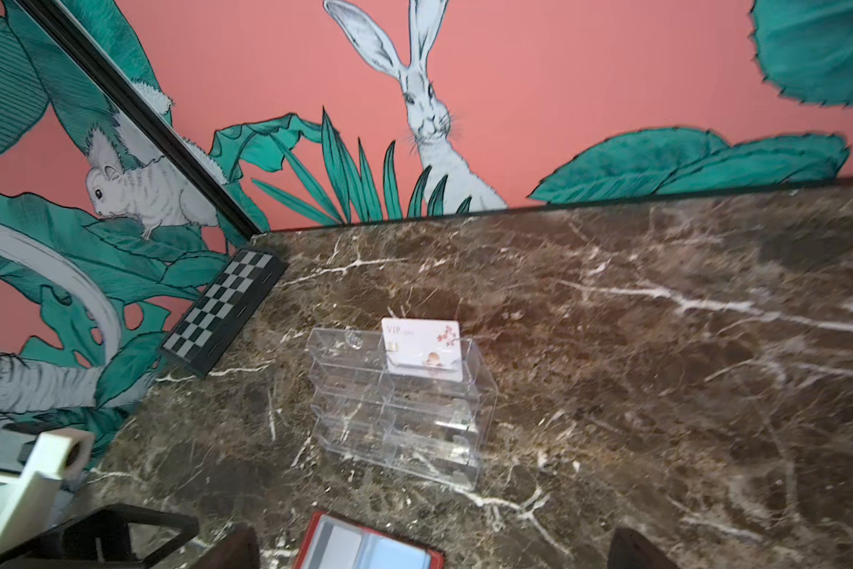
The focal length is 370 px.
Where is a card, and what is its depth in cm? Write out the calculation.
Position in the image: (420, 344)
Endpoints: (420, 376), (423, 319)
Apparent size = sqrt((423 - 420)^2 + (376 - 319)^2) = 57 px
Physical size: about 5.5 cm
Depth = focal length * physical size / apparent size = 370 * 5.5 / 57 = 35.7 cm
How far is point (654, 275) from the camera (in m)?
0.409
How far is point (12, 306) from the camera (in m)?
0.564
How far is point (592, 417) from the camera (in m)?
0.356
